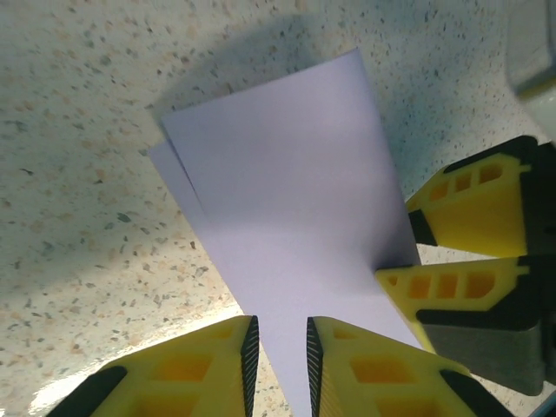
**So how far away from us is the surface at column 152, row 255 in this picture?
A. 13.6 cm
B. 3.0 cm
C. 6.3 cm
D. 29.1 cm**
A. 13.6 cm

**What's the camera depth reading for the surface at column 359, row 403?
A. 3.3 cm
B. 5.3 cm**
B. 5.3 cm

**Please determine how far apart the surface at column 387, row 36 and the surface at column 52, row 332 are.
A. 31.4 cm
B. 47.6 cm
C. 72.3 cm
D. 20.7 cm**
D. 20.7 cm

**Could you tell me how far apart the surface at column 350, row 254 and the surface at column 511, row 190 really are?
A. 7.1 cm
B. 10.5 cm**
A. 7.1 cm

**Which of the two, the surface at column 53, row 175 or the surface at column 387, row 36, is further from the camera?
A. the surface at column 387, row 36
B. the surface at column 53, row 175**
A. the surface at column 387, row 36

